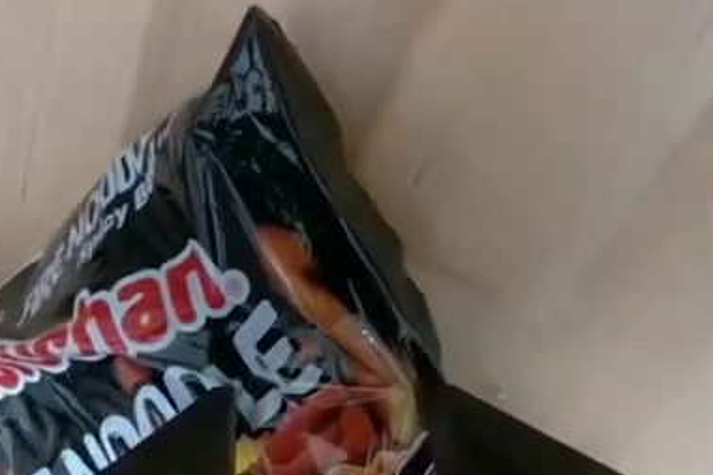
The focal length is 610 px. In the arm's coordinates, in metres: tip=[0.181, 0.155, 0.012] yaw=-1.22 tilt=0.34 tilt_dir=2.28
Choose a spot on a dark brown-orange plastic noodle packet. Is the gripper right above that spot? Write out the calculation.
Dark brown-orange plastic noodle packet: at (218, 278)
Spot straight below the gripper: (344, 410)
Offset right in the picture ≈ -0.022 m
Offset up in the picture ≈ 0.024 m
Picture right, in the arm's axes = (cos(yaw), sin(yaw)) = (cos(-1.22), sin(-1.22)) = (0.344, -0.939)
Picture up, in the arm's axes = (-sin(yaw), cos(yaw)) = (0.939, 0.344)
Move = offset right * picture right + offset up * picture up = -0.022 * (0.344, -0.939) + 0.024 * (0.939, 0.344) = (0.015, 0.029) m
Goal = tip + move = (0.181, 0.155) + (0.015, 0.029) = (0.196, 0.184) m
Length of the move = sqrt(0.015^2 + 0.029^2) = 0.033 m
Lined up (within 0.02 m)? 0.033 >= 0.02, so no
